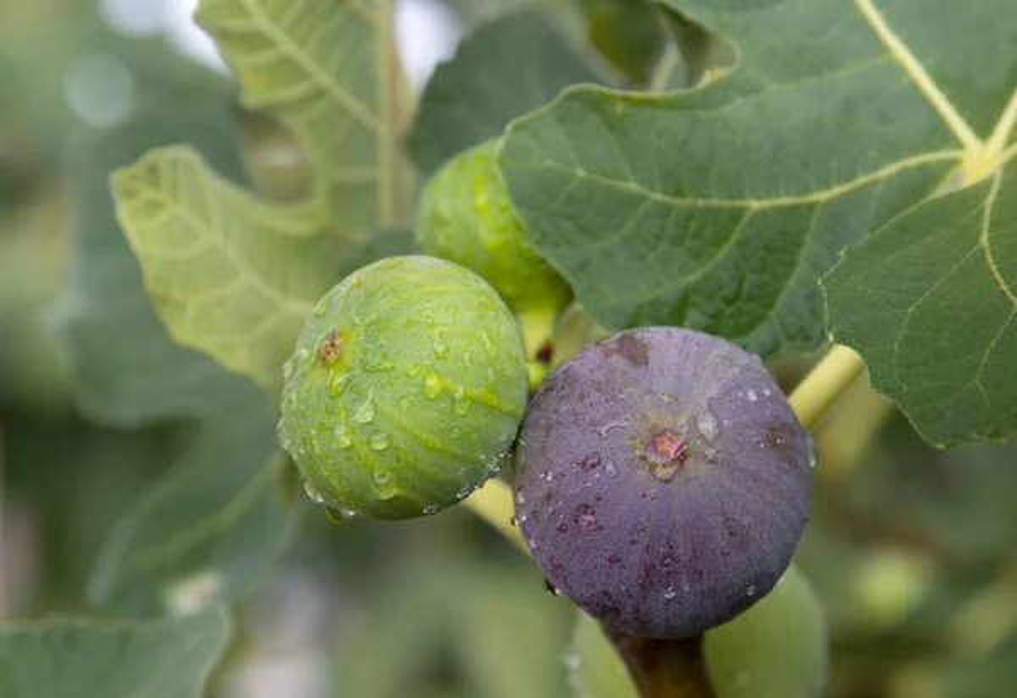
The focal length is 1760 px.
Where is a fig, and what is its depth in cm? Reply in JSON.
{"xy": [663, 480], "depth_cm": 27.5}
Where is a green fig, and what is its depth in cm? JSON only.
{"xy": [404, 388], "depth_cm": 27.8}
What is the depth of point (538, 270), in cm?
33.1
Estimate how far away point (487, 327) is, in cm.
28.7
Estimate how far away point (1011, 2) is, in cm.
32.1
